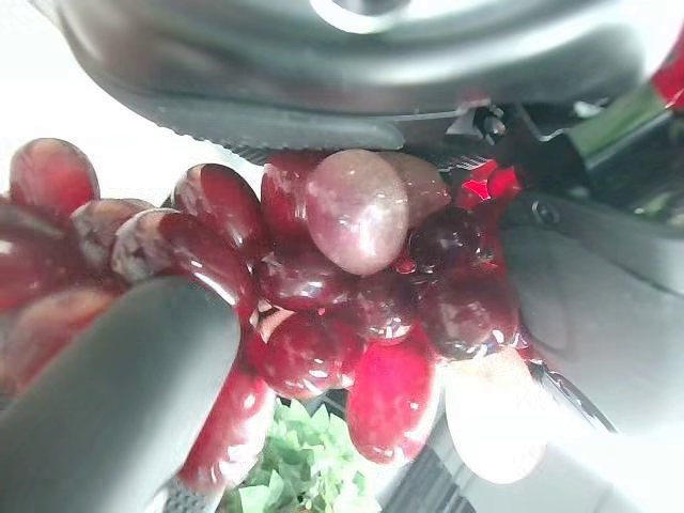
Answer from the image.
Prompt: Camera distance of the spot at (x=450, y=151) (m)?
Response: 0.073 m

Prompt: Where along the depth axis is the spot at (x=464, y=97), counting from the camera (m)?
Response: 0.054 m

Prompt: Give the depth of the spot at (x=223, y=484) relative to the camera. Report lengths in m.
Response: 0.092 m

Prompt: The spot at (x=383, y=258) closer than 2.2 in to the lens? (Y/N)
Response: N

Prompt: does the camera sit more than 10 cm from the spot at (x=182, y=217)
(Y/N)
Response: N

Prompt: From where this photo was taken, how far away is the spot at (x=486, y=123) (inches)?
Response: 2.5 in

